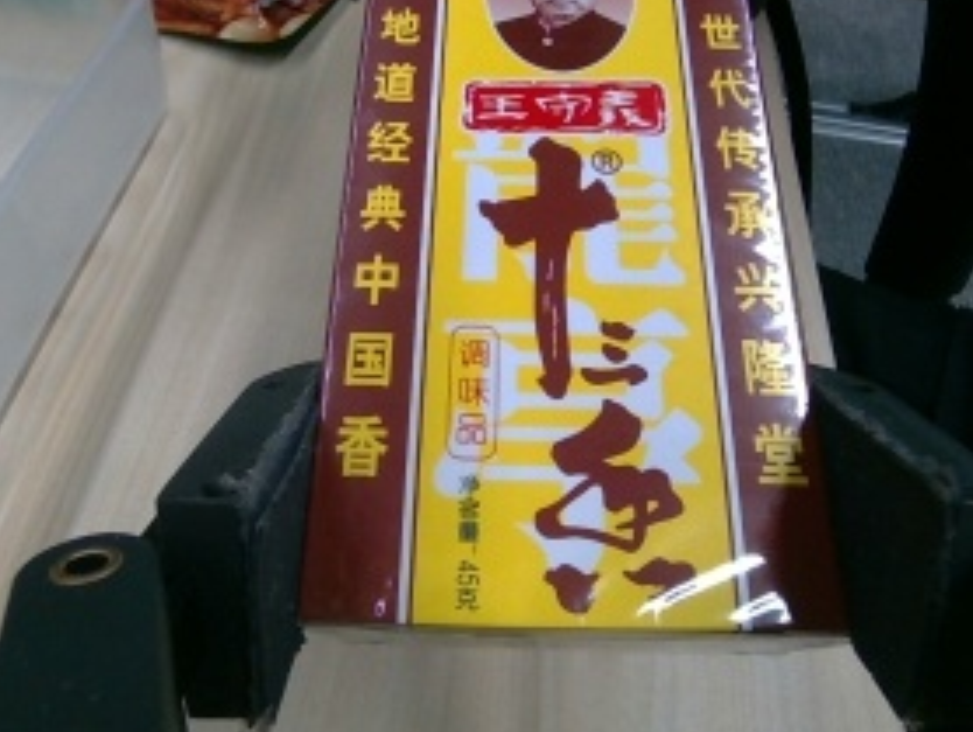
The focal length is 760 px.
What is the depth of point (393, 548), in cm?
7.8
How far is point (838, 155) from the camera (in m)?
1.214
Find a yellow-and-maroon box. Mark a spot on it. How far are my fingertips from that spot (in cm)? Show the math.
Where the fingertips would meet: at (555, 418), depth ~ 11.4 cm
Yellow-and-maroon box: at (568, 481), depth ~ 8.0 cm
Forward = object depth - fingertip depth = 8.0 - 11.4 = -3.4 cm
Right of the fingertips ~ -0.1 cm
Down from the fingertips ~ 0.4 cm
Total distance = sqrt(forward**2 + right**2 + down**2) = sqrt((-3.4)**2 + (-0.1)**2 + 0.4**2) = 3.4 cm
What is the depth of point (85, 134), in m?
0.215
